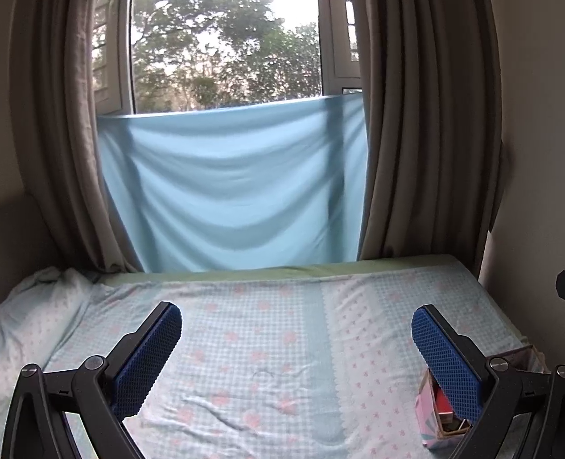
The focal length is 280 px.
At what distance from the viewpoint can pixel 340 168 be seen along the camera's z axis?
106.9 centimetres

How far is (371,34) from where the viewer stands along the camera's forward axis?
725 mm

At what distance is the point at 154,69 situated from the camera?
1.064 metres

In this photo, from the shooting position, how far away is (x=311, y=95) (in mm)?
1059

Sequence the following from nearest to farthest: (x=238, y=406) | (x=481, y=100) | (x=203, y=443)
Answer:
(x=203, y=443) < (x=238, y=406) < (x=481, y=100)

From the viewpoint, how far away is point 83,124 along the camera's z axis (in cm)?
86.0

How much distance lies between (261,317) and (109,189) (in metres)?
0.901

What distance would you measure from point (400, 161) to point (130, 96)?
4.227ft

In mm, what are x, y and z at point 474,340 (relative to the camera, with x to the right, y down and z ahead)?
(544, 319, 594)

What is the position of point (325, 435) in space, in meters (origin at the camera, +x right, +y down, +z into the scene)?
(0.084, 0.439, 0.458)

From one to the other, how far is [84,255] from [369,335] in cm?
128.7

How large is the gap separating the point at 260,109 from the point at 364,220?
595mm

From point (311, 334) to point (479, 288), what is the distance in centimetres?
61.3

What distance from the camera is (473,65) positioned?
63.9 cm

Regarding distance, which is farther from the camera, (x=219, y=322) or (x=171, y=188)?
(x=171, y=188)

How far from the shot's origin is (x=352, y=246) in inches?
46.40

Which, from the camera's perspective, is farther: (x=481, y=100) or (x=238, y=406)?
(x=481, y=100)

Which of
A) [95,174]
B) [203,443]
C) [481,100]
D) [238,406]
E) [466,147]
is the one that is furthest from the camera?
[95,174]

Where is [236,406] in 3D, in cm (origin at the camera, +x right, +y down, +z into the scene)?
(-11.6, 41.8, 54.6)

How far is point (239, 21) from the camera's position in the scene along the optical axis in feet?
3.158

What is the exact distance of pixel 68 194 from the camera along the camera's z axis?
3.014 feet

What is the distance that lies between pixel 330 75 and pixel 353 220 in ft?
2.039
